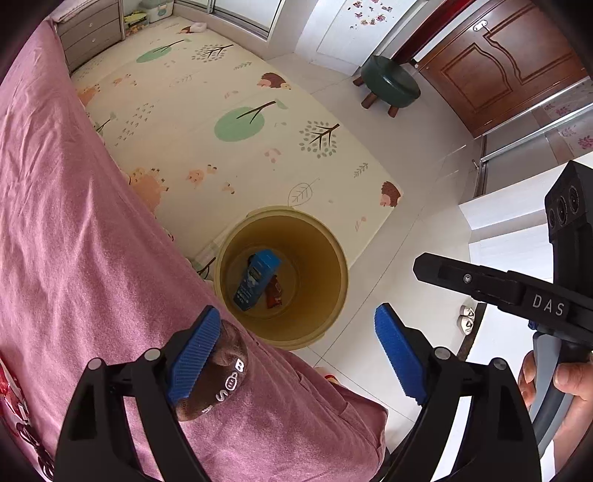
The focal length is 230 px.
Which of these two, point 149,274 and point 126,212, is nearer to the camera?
point 149,274

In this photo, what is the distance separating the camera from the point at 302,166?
81.5 centimetres

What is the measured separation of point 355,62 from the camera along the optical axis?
3.065ft

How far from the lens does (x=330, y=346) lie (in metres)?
0.75

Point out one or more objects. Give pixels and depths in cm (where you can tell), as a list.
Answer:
- red wrapper (274, 294): 68.5 cm
- patterned play mat (222, 110): 74.8 cm
- blue nasal spray box (255, 278)
- pink bed (75, 223)
- brown knit sock (219, 374): 15.0 cm
- tan round bin (319, 255): 57.4 cm

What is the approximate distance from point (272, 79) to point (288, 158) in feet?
1.56

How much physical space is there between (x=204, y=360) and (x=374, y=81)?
125.6 centimetres

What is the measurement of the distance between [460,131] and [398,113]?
0.94m

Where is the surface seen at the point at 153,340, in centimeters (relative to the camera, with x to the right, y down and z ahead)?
(-11.4, 7.3, 14.4)

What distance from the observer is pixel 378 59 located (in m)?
0.84

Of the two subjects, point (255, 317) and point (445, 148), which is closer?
point (255, 317)

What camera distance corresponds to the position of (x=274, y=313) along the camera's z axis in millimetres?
673

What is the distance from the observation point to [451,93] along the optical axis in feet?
4.59

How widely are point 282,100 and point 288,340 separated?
928 mm

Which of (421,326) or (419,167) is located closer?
(421,326)

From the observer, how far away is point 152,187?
2.037ft

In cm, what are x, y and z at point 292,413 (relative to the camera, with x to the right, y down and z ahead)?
(-0.4, 15.6, 17.2)

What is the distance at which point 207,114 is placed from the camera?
0.73 metres
